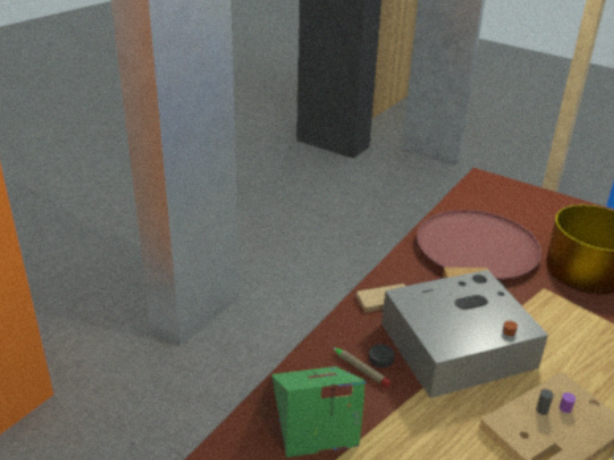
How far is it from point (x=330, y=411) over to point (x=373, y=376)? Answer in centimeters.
17.5 centimetres.

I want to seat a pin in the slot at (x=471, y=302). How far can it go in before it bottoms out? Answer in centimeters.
2.4 centimetres.

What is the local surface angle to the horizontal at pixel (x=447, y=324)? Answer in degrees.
0 degrees.

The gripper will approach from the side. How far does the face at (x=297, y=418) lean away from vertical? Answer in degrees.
0 degrees.

